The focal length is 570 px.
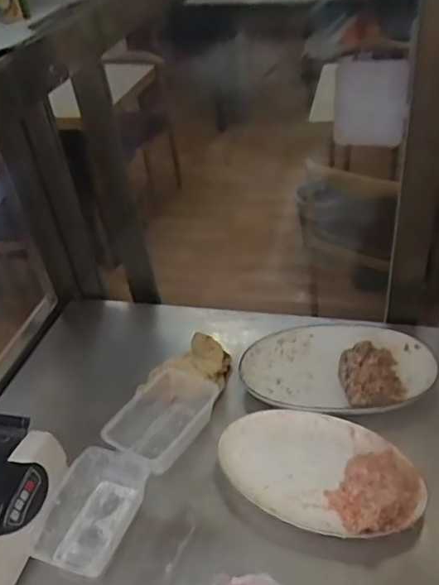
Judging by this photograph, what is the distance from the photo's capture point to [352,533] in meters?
0.674

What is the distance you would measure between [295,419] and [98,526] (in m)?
0.318

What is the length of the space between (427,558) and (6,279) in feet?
6.367

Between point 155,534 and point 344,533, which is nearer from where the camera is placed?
point 344,533

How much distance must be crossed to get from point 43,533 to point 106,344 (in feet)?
1.860

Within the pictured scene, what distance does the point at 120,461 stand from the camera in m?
0.802

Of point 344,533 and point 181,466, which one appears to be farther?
point 181,466

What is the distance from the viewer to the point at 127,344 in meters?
1.239

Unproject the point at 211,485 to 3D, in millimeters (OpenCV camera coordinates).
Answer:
(-11, 263, 753)

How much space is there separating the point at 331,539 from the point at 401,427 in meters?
0.221

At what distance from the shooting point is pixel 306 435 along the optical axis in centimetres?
83.5

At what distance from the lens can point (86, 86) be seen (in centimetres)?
91.5

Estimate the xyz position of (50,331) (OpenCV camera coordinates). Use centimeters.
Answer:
(-36.5, 8.7, 123.7)

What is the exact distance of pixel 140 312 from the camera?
3.871 feet

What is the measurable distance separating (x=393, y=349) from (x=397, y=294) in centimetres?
15.4

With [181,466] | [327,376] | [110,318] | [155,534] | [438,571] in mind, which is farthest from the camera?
[110,318]

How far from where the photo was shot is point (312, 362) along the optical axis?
0.951 meters

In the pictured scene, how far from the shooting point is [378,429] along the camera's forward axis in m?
0.814

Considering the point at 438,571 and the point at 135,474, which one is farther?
the point at 135,474

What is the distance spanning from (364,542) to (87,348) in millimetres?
767

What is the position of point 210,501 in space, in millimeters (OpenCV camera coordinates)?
(-12, 282, 743)

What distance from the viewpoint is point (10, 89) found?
35.23 inches

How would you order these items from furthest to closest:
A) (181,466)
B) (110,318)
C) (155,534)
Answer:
(110,318)
(181,466)
(155,534)
